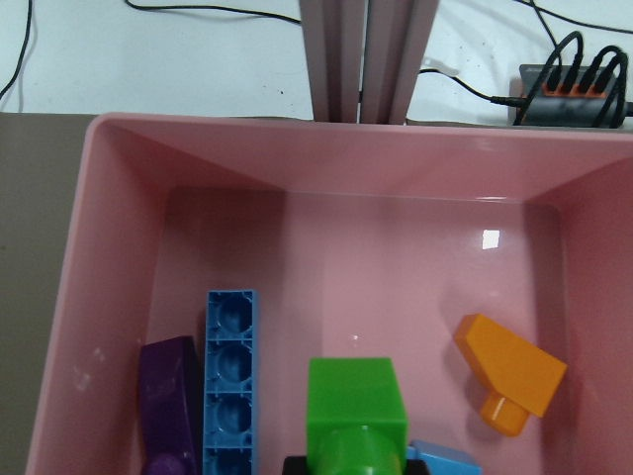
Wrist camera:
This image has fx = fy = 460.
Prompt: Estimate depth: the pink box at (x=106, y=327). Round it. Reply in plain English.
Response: Somewhere near 29 cm.

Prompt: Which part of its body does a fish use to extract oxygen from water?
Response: Its gills.

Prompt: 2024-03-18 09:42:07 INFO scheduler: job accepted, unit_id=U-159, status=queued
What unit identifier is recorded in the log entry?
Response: U-159

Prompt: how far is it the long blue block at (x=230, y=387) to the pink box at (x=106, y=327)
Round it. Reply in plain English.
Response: They're about 9 cm apart.

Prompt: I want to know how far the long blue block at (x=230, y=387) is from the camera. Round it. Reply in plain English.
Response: Roughly 30 cm from the viewpoint.

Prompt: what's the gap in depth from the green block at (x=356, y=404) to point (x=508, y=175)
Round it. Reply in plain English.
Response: That's about 16 cm.

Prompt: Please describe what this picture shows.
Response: The picture shows a view from above into a pink container holding several colourful blocks, with cables and a small device on the white surface beyond it.

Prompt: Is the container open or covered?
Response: It is open.

